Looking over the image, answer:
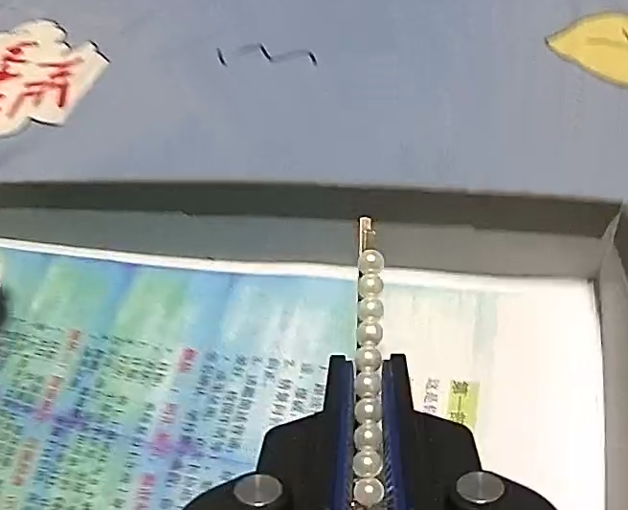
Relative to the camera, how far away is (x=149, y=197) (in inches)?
7.24

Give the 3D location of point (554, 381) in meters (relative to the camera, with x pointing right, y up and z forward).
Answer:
(0.065, -0.035, 0.148)

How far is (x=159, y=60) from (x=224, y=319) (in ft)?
0.55

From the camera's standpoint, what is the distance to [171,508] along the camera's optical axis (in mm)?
149

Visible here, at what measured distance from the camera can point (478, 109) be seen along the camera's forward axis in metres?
0.22

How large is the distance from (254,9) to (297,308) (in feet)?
0.66

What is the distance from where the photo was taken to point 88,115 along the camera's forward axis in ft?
0.88

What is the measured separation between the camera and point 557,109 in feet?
0.71

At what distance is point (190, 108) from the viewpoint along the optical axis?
0.26 meters

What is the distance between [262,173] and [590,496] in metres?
0.16

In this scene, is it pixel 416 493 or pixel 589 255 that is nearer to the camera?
pixel 416 493

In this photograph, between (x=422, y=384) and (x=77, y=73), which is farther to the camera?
(x=77, y=73)

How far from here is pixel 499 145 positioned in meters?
0.21

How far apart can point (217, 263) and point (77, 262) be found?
0.06 meters

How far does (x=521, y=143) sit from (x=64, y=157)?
0.20m

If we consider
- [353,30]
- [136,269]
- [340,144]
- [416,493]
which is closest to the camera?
[416,493]

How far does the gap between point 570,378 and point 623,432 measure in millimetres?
25

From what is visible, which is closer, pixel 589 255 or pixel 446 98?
pixel 589 255

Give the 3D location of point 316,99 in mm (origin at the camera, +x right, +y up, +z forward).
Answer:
(1, 66, 245)

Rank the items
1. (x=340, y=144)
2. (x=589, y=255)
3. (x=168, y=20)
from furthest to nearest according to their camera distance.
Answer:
(x=168, y=20) > (x=340, y=144) > (x=589, y=255)

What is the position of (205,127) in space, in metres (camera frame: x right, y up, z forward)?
(-0.047, 0.054, 0.246)

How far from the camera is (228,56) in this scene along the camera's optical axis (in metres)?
0.28

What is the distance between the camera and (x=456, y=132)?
0.718ft
